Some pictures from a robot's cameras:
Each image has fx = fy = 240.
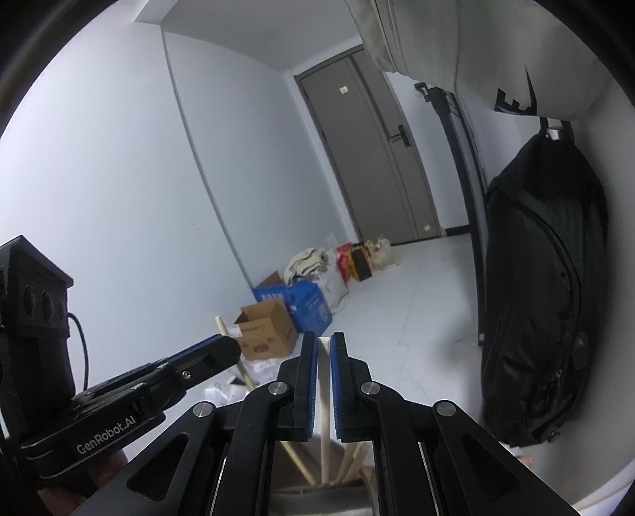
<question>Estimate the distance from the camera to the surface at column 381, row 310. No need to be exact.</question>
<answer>1.4 m</answer>
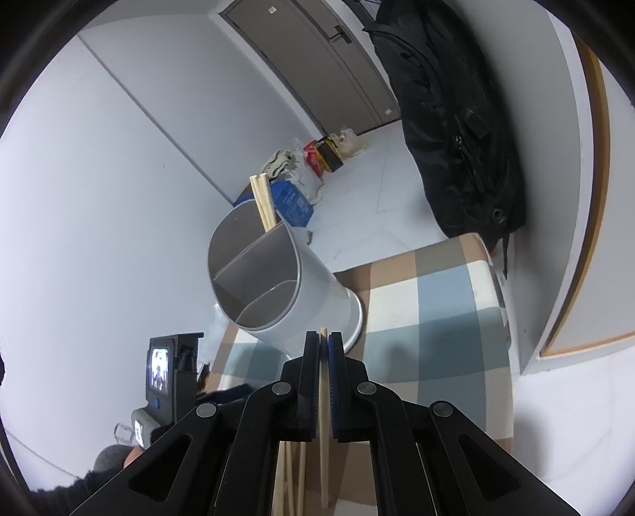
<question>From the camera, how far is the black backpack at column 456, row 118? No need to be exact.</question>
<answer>0.2 m</answer>
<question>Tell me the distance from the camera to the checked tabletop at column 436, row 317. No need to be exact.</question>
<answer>0.2 m</answer>
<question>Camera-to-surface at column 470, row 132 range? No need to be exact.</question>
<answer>0.2 m</answer>
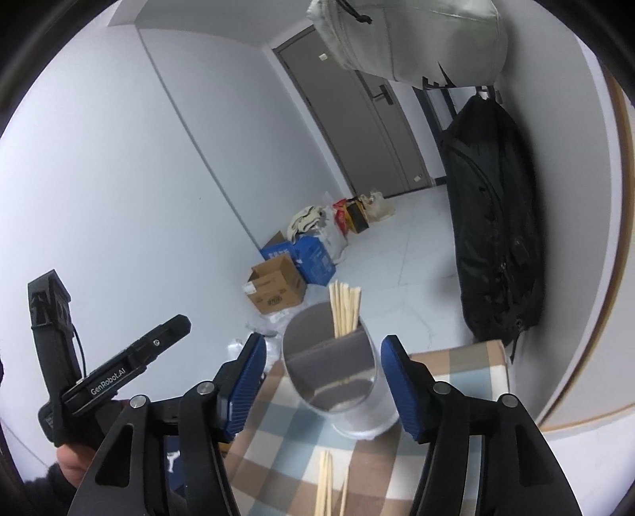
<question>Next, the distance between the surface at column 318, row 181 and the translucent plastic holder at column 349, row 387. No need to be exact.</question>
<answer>2.2 m</answer>
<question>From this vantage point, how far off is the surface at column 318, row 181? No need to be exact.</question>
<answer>2.2 m</answer>
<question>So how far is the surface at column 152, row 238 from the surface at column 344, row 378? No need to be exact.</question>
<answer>1.1 m</answer>
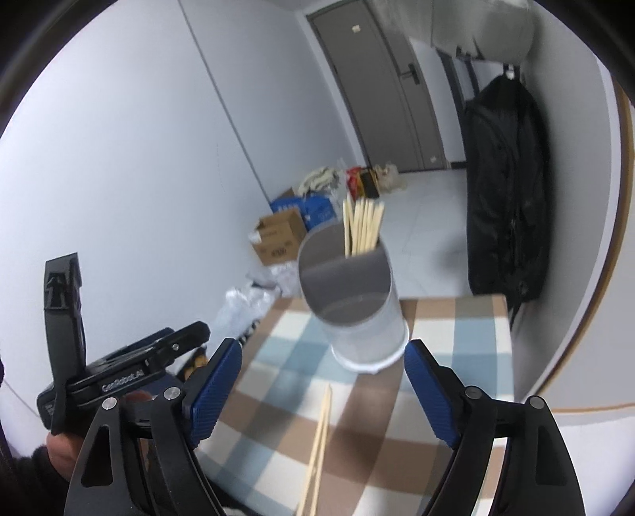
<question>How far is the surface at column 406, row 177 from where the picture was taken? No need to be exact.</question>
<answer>2.2 m</answer>
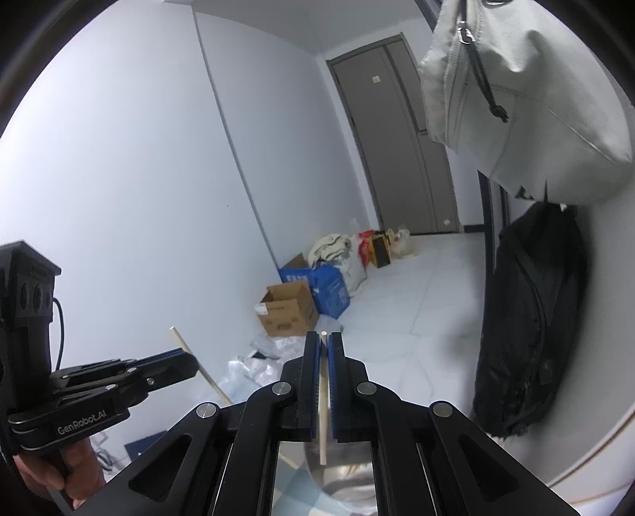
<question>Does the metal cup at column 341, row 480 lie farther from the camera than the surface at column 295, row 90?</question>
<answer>no</answer>
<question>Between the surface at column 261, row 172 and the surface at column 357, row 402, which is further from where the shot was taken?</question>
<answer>the surface at column 261, row 172</answer>
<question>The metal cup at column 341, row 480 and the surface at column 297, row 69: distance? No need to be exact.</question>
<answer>2.5 m</answer>
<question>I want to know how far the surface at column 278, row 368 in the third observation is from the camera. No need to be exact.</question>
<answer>0.5 m</answer>
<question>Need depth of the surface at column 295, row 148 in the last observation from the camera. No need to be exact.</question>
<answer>1.6 m</answer>
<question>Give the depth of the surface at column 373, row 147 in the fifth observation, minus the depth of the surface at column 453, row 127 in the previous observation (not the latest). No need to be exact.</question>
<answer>0.4 m</answer>
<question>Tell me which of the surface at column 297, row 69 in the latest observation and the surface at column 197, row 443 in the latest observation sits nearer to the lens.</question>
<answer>the surface at column 197, row 443 in the latest observation</answer>
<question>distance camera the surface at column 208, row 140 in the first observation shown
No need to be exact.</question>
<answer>1.2 m</answer>
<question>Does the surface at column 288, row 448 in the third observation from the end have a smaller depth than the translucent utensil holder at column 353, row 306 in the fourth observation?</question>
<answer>no</answer>
